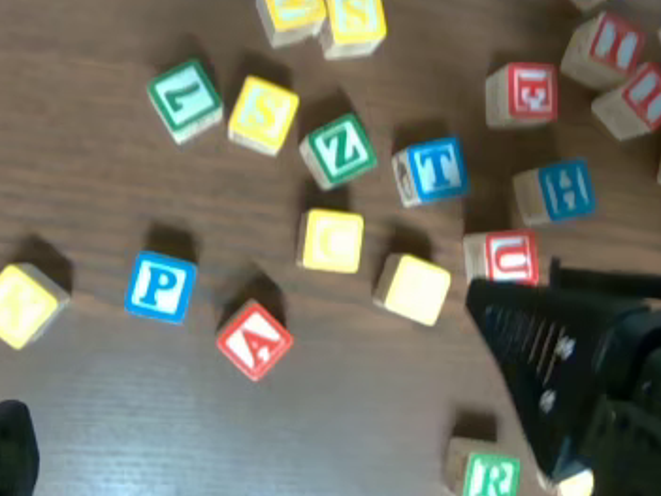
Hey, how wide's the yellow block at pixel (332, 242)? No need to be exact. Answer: About 30 mm.
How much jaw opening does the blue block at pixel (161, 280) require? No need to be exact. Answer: About 31 mm.
